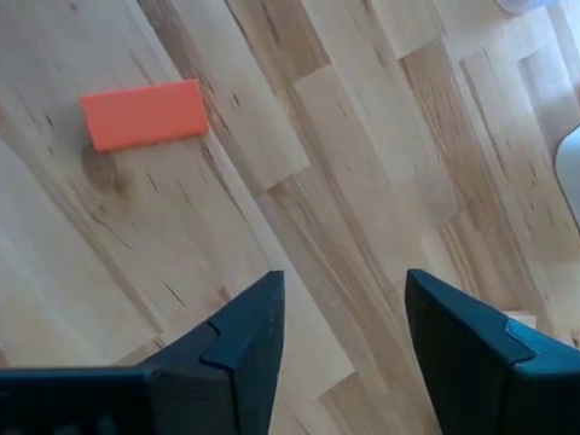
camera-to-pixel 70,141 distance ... 8.8 inches
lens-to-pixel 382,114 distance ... 10.5 inches
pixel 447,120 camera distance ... 11.0 inches
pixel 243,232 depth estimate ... 9.9 inches
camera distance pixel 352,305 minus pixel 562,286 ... -1.9 inches
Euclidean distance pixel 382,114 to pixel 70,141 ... 7.6 inches
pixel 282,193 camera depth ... 10.0 inches
